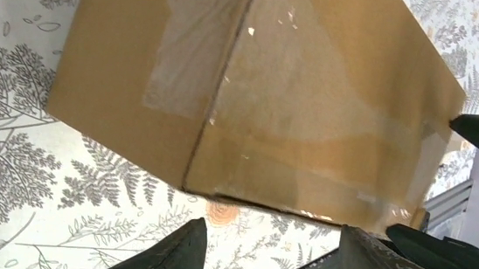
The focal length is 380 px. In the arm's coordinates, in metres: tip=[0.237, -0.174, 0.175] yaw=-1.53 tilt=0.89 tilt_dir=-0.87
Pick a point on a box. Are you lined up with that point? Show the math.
Box: pixel (262, 82)
Where the gripper would land if it went straight down: (111, 149)
Gap right in the picture: about -0.002 m
Gap up in the picture: about 0.058 m
Picture right, in the arm's axes = (cos(yaw), sin(yaw)) = (cos(-1.53), sin(-1.53)) = (0.041, -0.999)
Picture up, in the arm's axes = (-sin(yaw), cos(yaw)) = (0.999, 0.041)
Move = gap right * picture right + gap up * picture up = -0.002 * (0.041, -0.999) + 0.058 * (0.999, 0.041) = (0.058, 0.004) m
Target = tip + move = (0.237, -0.174) + (0.058, 0.004) = (0.295, -0.170) m
Length of the move = sqrt(0.058^2 + 0.004^2) = 0.058 m
Lined up (within 0.02 m)? 0.058 >= 0.02, so no
